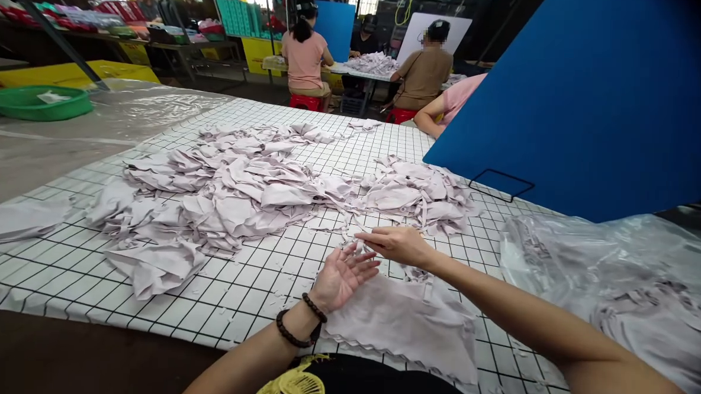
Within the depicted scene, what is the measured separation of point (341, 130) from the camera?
908mm

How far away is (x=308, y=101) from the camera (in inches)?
75.17

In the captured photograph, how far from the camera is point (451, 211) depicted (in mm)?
544

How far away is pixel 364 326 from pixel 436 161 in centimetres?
70.2

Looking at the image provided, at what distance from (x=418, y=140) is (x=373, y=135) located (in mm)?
230

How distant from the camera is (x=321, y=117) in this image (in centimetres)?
99.2

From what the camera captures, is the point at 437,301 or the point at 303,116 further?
the point at 303,116

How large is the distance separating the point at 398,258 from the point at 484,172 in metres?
0.616

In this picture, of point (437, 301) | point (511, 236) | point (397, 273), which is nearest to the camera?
point (437, 301)

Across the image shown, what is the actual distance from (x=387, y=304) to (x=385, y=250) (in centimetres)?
15.7

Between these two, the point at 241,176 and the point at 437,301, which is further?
the point at 241,176

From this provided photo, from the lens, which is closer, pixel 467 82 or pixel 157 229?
pixel 157 229

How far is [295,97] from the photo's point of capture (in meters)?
1.887

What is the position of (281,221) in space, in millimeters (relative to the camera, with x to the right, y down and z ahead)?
(-177, 81, 457)

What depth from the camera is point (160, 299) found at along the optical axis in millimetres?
310

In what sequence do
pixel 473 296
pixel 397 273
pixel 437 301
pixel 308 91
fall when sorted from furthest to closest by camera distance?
pixel 308 91, pixel 397 273, pixel 437 301, pixel 473 296

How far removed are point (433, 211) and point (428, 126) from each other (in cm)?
73.8

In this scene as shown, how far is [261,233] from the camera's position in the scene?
1.388ft

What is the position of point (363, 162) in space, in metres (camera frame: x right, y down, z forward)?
(0.047, -0.180, 0.741)

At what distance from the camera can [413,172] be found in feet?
2.100

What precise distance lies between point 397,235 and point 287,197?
0.281 m

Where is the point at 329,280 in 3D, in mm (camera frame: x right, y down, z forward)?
(-36, 185, 310)

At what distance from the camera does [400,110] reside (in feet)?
6.753
